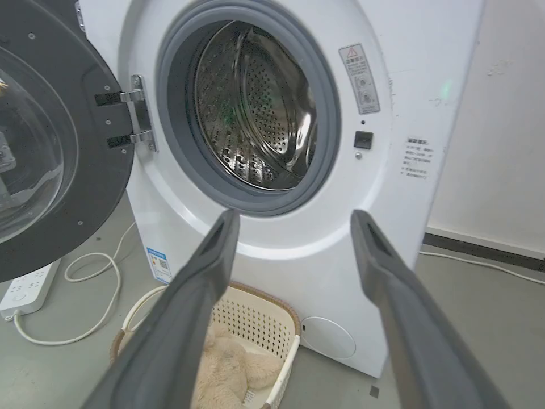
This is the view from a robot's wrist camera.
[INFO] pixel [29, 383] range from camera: 57.4 cm.
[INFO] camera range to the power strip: 78.2 cm.
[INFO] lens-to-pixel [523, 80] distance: 61.6 cm.
